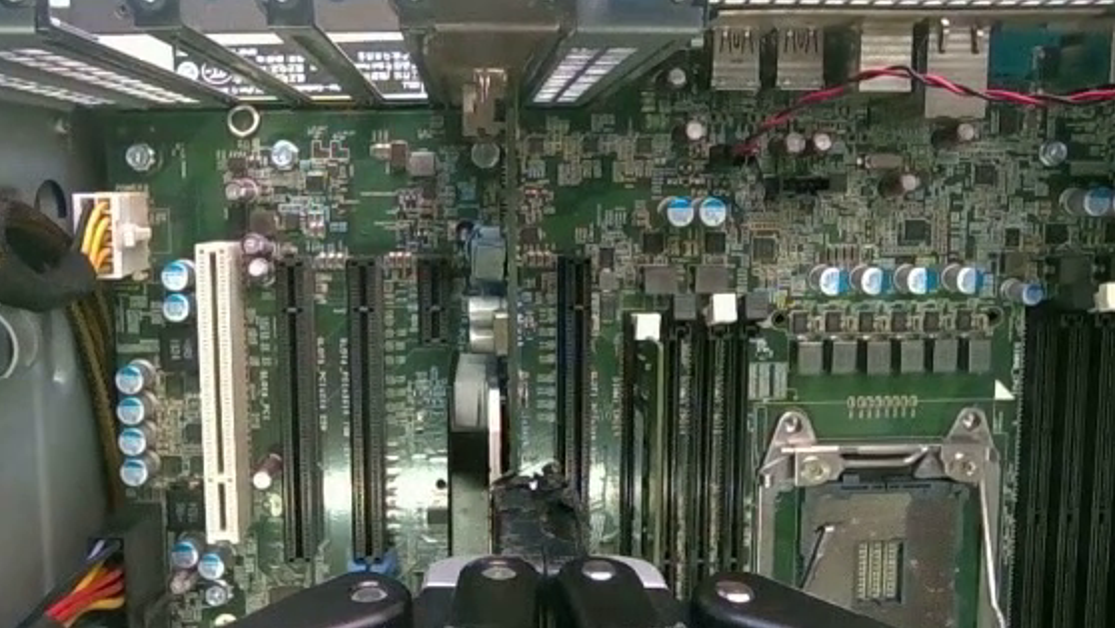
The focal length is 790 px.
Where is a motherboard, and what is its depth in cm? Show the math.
Position in the image: (720, 331)
Edge pixels: (118, 336), (1025, 363)
Size in pixels = √((1025 − 118)² + (363 − 336)²) = 907 px
True size ≈ 27.5 cm
Depth = focal length × true size / size in pixels = 790 × 27.5 / 907 = 24.0 cm
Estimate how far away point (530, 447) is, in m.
0.236
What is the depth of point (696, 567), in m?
0.240
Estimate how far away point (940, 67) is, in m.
0.203
